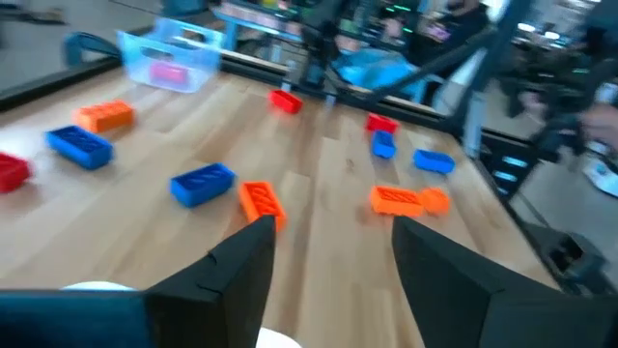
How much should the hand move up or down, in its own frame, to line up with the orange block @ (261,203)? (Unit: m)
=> down by 0.089 m
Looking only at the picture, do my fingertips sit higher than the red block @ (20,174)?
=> nope
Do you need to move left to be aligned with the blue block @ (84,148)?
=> yep
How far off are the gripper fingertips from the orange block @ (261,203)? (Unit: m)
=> approx. 0.243 m
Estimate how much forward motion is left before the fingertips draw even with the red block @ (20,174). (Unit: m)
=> approx. 0.185 m
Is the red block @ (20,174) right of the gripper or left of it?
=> left
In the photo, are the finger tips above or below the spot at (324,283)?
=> above
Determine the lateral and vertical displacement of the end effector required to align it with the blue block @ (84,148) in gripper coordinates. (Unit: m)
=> left by 0.263 m, down by 0.032 m
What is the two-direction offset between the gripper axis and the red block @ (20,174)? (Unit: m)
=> left by 0.292 m, down by 0.045 m
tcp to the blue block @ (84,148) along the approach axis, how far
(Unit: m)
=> approx. 0.237 m
